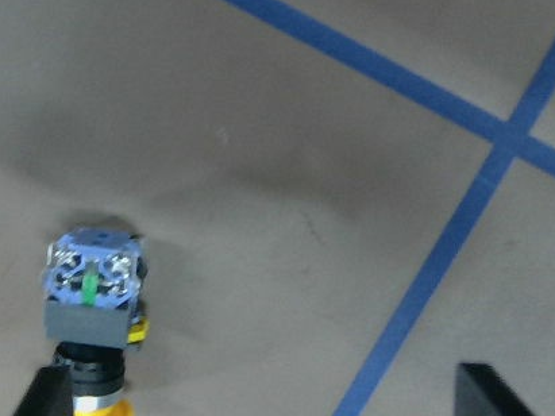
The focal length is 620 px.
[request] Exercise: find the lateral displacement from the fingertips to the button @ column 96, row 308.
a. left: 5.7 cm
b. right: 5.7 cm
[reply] a
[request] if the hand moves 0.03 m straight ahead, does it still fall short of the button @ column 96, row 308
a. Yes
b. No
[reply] a
